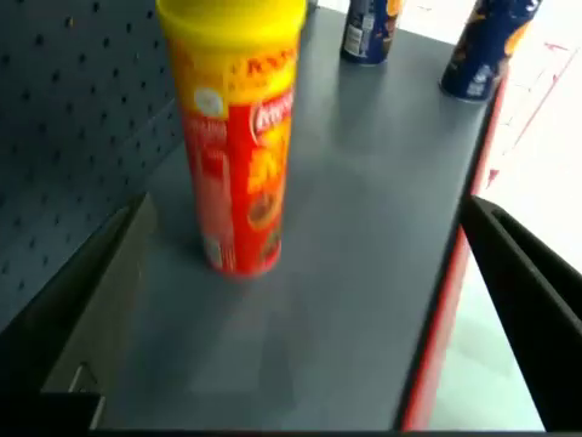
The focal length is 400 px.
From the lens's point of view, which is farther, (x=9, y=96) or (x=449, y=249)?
(x=449, y=249)

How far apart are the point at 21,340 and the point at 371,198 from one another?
0.355 meters

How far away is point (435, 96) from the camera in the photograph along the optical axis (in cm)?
51.5

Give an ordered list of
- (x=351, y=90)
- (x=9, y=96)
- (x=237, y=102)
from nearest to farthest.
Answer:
(x=237, y=102)
(x=9, y=96)
(x=351, y=90)

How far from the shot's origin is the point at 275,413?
271 millimetres

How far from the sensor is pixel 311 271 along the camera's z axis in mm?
343

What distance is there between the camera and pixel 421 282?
34.1cm

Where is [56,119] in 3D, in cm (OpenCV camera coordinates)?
(-17.2, -7.2, 28.8)

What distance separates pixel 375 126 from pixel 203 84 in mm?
313

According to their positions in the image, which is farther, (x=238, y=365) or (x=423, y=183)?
(x=423, y=183)

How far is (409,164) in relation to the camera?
1.420 feet

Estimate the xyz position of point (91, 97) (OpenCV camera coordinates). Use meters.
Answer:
(-0.157, -0.095, 0.310)

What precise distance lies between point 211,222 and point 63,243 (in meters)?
0.148

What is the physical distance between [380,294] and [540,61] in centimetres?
89.8

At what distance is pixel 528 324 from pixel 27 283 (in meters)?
0.348

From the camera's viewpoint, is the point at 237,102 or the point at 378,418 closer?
the point at 237,102

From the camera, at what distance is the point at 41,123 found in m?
0.277

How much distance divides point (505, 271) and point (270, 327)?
0.229 m

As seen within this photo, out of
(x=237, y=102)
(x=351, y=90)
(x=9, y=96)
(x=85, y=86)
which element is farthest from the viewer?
(x=351, y=90)

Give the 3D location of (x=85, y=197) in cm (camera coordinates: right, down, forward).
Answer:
(-17.7, -1.8, 34.0)

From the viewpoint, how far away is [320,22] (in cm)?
63.6

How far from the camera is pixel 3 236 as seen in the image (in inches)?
11.10

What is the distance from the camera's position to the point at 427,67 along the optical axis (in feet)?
1.837
